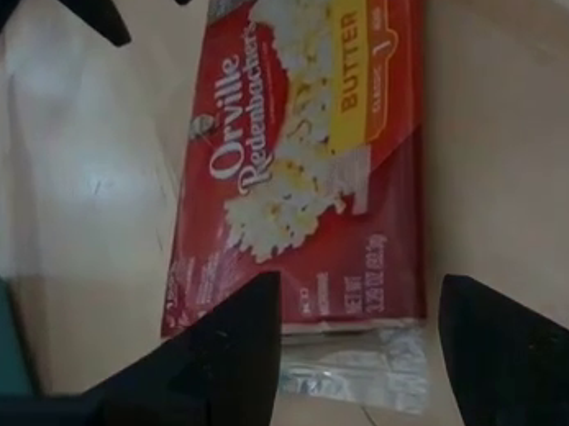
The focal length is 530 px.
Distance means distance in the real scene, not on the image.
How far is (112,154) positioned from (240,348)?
0.24 meters

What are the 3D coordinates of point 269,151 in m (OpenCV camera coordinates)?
(-0.005, -0.021, 0.182)

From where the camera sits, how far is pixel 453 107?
152 millimetres

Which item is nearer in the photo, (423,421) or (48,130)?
(423,421)

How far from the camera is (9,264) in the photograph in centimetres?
34.3

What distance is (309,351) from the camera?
16.0cm

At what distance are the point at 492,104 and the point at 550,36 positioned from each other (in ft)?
0.07

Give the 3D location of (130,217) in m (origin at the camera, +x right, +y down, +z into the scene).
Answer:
(-0.073, 0.002, 0.259)

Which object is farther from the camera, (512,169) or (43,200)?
(43,200)

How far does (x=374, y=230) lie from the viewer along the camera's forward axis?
0.14 meters

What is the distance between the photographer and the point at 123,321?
0.23m

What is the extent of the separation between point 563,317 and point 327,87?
0.325 ft

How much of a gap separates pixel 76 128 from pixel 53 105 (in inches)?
2.27

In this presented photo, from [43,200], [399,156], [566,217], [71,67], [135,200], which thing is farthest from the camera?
[71,67]

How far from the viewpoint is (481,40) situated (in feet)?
0.50

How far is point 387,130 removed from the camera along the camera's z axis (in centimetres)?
15.1

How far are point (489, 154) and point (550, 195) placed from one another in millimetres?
21

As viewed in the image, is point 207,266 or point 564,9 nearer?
point 564,9

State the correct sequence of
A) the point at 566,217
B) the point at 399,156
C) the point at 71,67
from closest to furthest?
the point at 566,217, the point at 399,156, the point at 71,67

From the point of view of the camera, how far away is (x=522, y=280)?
0.12 metres

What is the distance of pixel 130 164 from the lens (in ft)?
0.91

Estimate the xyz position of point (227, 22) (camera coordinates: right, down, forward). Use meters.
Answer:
(-0.024, -0.081, 0.225)

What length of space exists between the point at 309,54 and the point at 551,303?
0.372 ft
